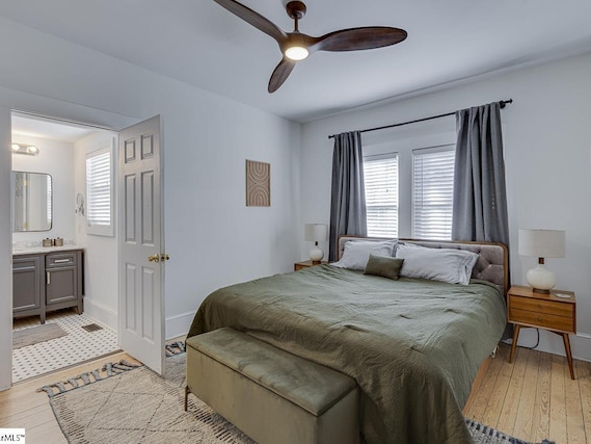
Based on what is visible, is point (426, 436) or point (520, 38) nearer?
point (426, 436)

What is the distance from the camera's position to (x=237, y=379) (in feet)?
6.01

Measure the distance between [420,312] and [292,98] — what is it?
121 inches

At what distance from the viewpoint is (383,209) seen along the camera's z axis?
13.9 ft

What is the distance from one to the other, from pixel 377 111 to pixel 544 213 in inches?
91.5

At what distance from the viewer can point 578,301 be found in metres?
2.87

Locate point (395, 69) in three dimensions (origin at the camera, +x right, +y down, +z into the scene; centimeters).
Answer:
(102, -156, 321)

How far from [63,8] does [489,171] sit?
395cm

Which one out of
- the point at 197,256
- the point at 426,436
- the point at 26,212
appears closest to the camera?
the point at 426,436

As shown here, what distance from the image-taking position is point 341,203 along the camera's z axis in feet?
14.9

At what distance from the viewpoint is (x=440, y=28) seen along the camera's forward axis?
250cm

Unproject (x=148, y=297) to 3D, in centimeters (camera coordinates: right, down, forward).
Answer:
(-129, 67, 286)

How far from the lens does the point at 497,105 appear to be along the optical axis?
3.20 metres

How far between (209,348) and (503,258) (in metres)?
2.87

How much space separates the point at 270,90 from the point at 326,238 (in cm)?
244

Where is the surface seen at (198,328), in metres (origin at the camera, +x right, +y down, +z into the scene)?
(-0.82, 0.90, 2.75)

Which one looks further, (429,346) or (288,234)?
(288,234)

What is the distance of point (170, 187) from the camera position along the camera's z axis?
3576mm

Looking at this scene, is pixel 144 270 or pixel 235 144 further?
pixel 235 144

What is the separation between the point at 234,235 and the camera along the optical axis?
4272mm

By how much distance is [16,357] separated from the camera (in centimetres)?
317

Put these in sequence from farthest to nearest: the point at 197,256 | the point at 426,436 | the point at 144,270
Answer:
the point at 197,256 → the point at 144,270 → the point at 426,436

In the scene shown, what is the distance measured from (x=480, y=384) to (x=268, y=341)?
175cm
